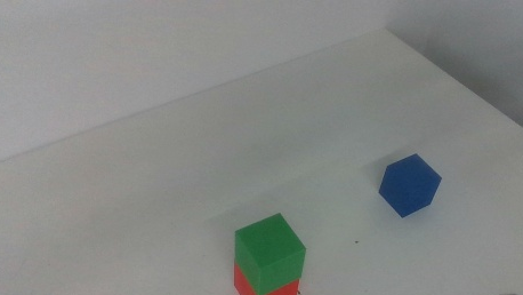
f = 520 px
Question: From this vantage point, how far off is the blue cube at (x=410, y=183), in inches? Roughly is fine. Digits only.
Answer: 25

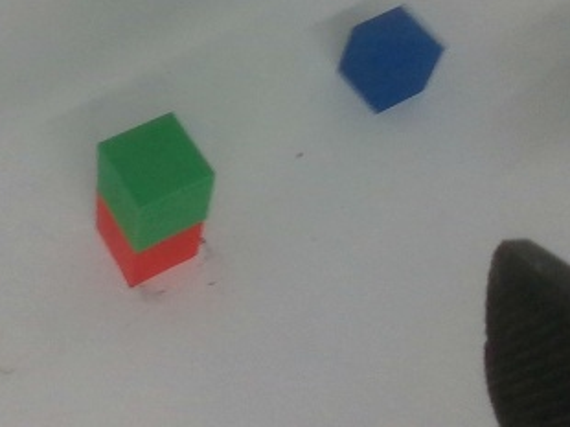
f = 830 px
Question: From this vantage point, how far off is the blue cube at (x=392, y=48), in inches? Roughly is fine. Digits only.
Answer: 24

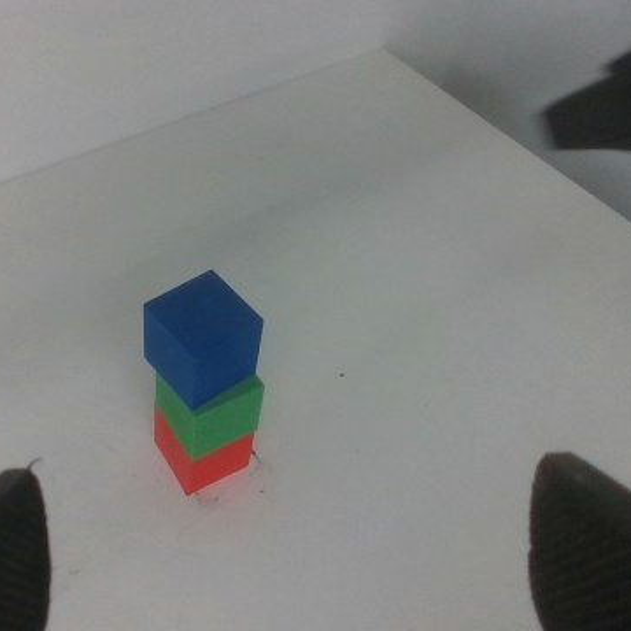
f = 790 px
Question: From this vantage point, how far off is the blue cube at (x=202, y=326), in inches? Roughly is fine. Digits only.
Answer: 18

